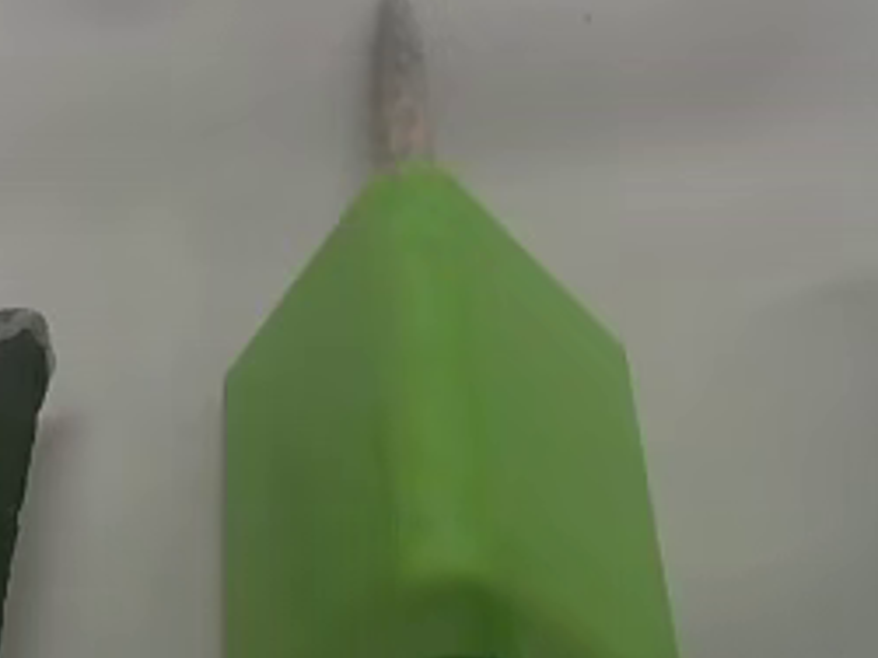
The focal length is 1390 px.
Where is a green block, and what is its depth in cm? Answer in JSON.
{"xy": [439, 502], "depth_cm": 8.2}
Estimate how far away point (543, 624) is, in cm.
8.4
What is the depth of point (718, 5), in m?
0.137
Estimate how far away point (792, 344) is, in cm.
11.2
